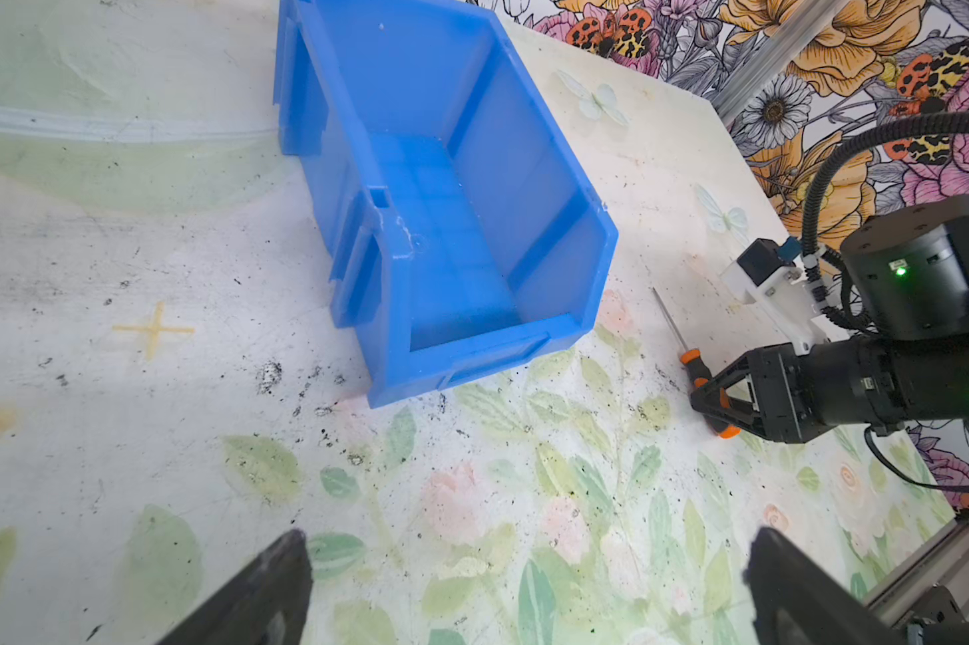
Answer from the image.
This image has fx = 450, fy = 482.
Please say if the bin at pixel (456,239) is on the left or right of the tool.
Left.
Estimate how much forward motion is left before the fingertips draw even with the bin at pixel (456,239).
29.0 cm.
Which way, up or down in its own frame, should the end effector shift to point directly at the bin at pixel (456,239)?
Down.
